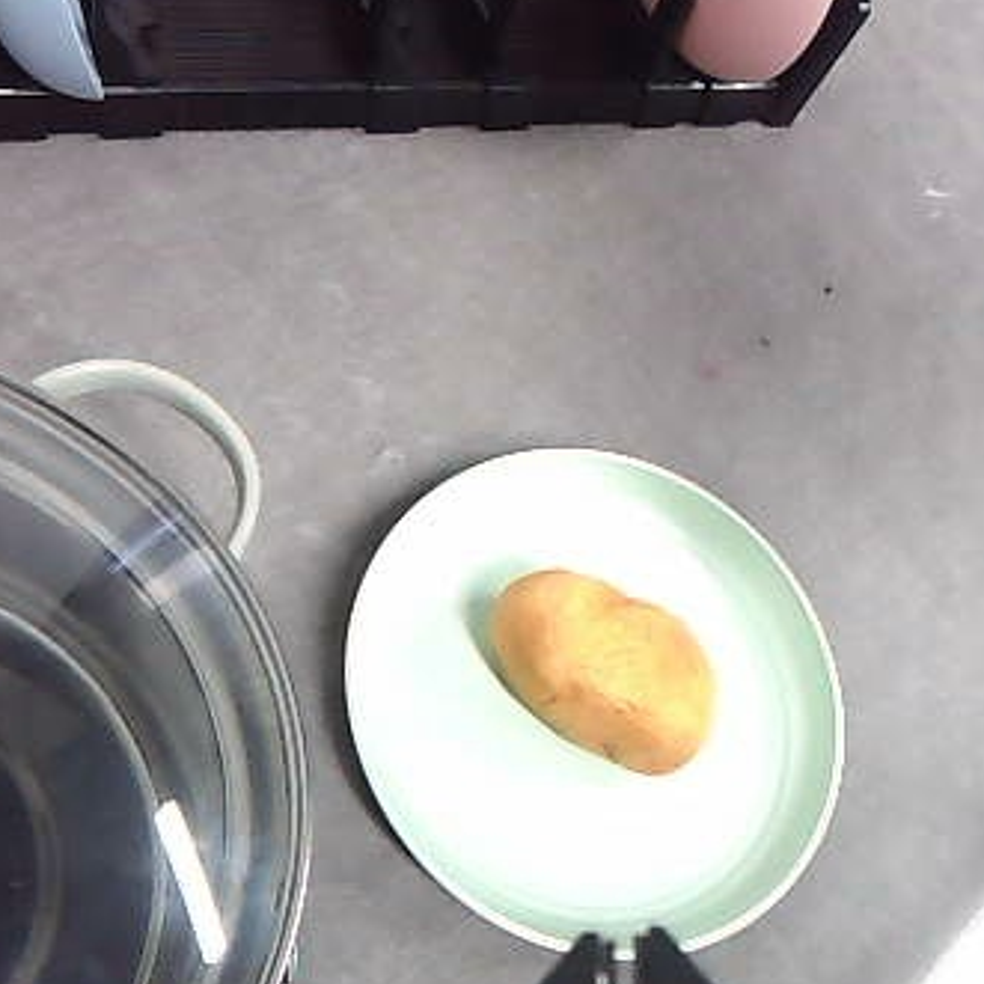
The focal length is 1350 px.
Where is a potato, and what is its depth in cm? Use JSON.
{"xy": [607, 667], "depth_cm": 49.1}
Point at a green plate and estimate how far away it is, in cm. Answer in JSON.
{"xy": [554, 839], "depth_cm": 51.4}
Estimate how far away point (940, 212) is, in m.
0.728
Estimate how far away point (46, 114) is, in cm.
52.1
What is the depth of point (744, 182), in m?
0.678
